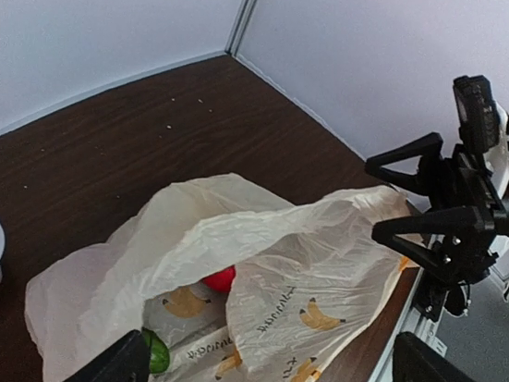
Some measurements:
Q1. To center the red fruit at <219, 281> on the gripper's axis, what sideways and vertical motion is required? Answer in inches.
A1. Shift 2.4in left and 6.4in down.

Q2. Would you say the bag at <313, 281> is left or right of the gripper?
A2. Right, I think.

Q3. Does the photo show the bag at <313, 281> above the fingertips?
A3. Yep.

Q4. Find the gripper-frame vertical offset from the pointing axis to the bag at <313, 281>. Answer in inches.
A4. You'd move 5.4in down.

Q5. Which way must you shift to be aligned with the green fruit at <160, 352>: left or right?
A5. My answer: left.

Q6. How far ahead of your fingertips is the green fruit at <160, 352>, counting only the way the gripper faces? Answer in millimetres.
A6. I'd say 131mm.

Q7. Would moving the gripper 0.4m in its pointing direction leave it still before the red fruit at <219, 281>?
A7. Nope.

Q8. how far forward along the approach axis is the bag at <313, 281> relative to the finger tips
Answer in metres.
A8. Roughly 0.196m.

